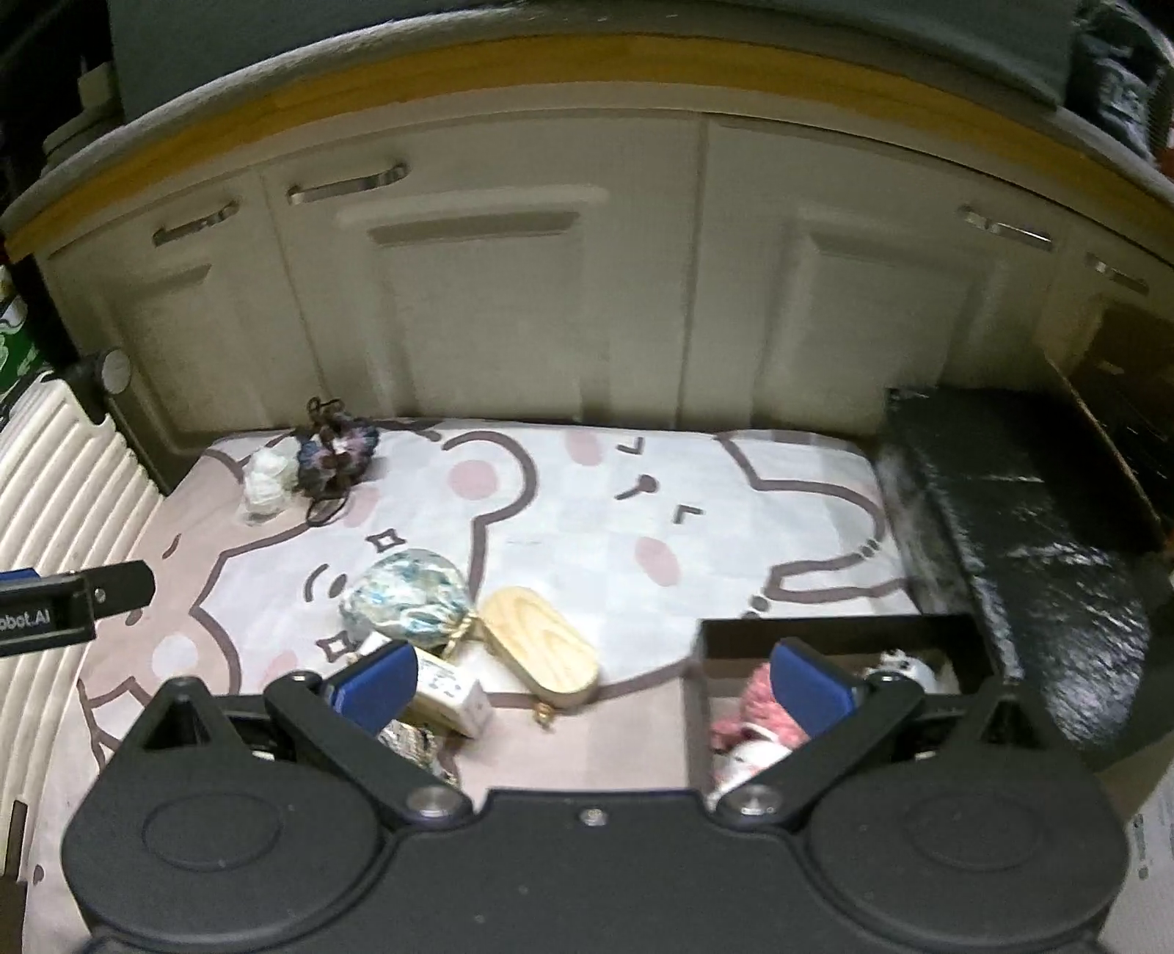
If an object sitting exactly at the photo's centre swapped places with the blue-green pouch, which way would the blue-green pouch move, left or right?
Right
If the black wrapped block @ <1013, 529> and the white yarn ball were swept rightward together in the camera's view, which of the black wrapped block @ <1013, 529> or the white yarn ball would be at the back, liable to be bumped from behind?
The white yarn ball
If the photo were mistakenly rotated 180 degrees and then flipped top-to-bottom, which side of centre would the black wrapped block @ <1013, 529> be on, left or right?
Left
